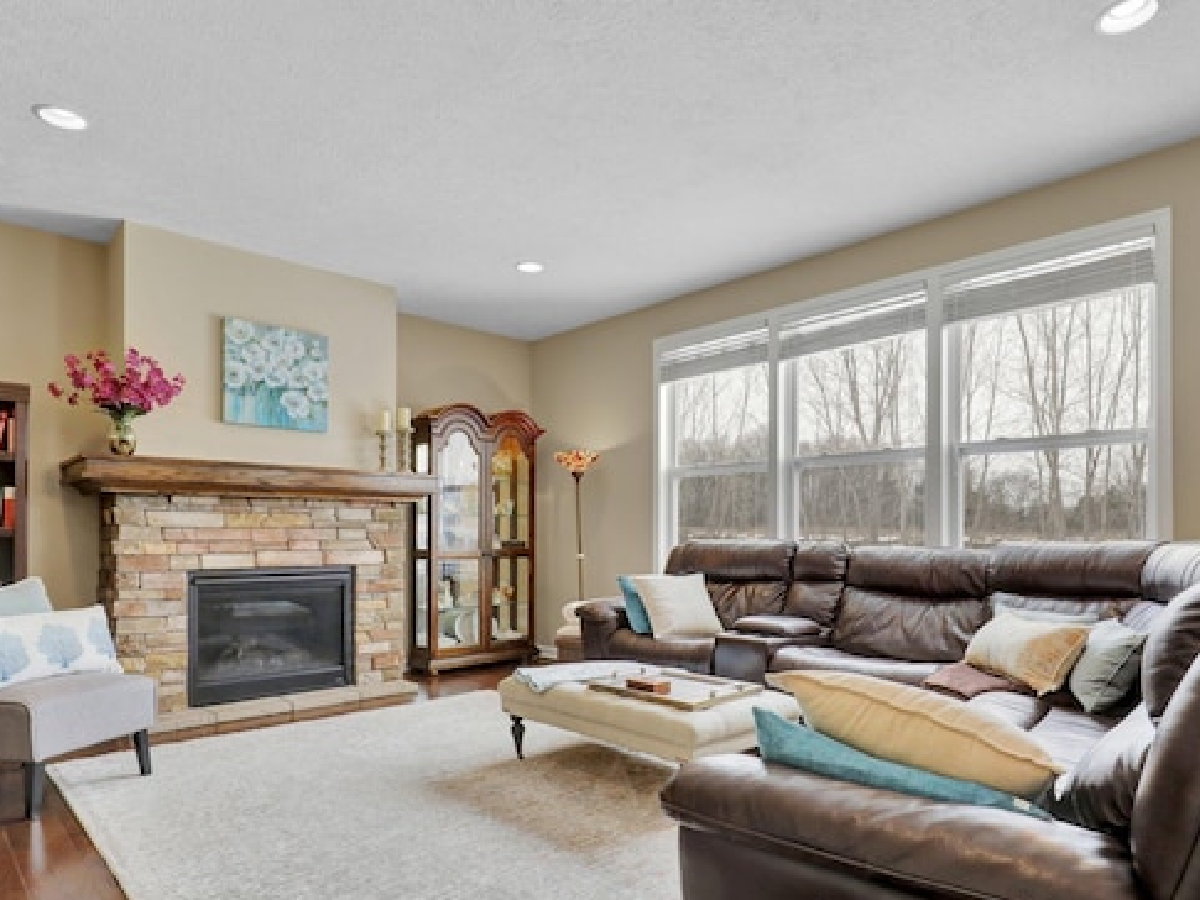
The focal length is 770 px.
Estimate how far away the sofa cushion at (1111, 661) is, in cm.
262.5
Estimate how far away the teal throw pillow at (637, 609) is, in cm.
432.4
